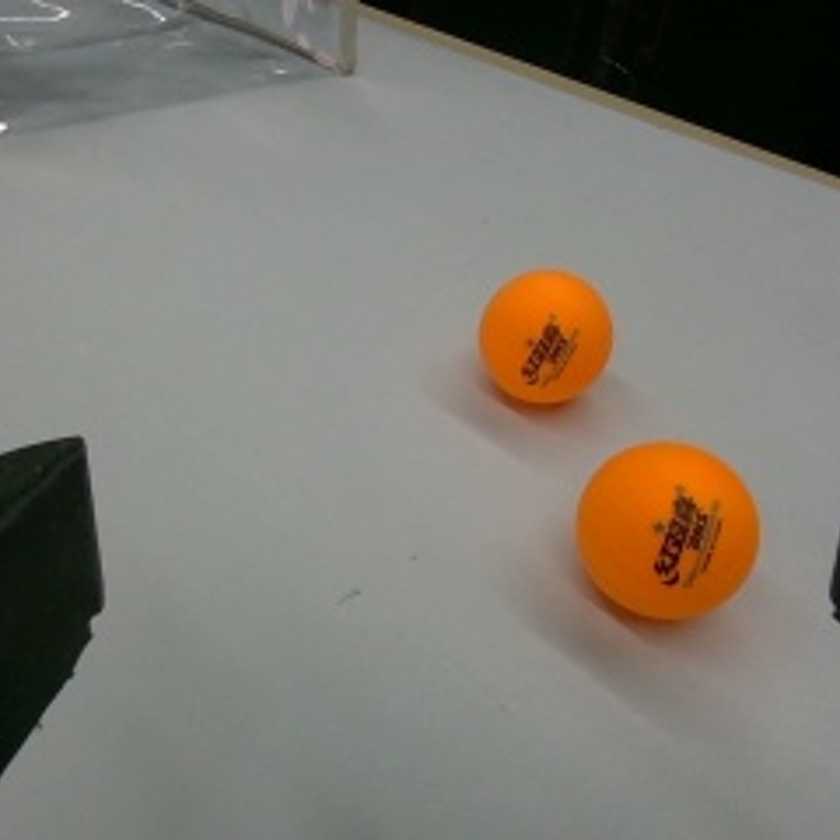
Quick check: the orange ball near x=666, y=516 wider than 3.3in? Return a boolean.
False

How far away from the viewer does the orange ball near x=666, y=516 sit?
157mm

